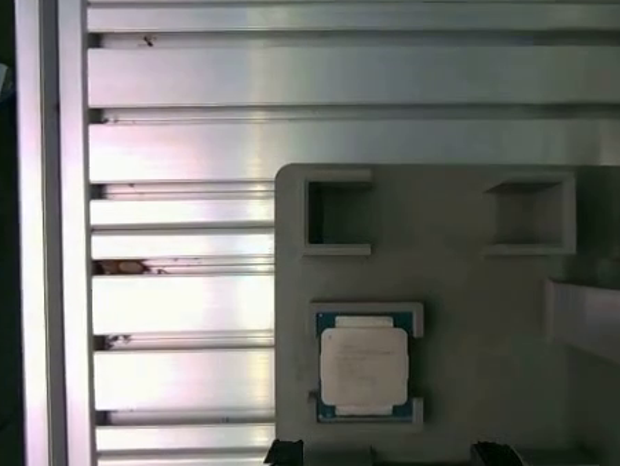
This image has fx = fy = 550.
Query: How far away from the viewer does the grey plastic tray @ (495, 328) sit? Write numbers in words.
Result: Two hundred seventy-five millimetres
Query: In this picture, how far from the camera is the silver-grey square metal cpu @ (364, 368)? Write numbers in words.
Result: Two hundred sixty-four millimetres
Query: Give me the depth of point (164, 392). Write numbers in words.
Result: Two hundred ninety-one millimetres
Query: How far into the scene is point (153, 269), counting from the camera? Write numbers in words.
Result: Two hundred ninety-five millimetres
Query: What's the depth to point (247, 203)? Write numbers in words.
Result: Two hundred ninety-one millimetres
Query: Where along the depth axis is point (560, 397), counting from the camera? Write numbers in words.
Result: Two hundred seventy-three millimetres
